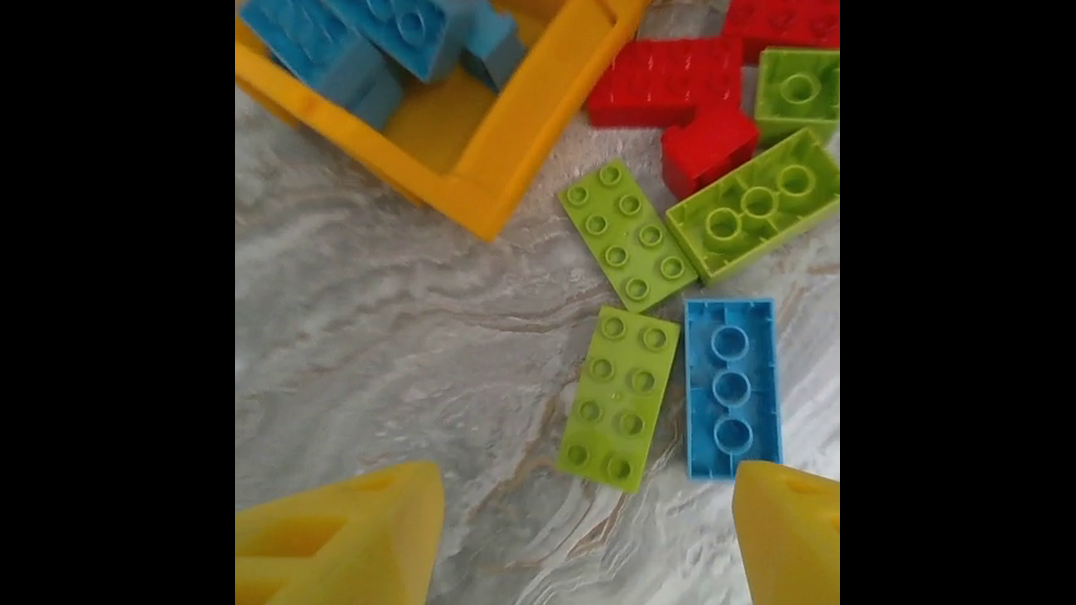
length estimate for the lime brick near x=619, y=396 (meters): 0.063
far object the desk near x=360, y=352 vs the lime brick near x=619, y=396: desk
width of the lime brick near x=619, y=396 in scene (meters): 0.031
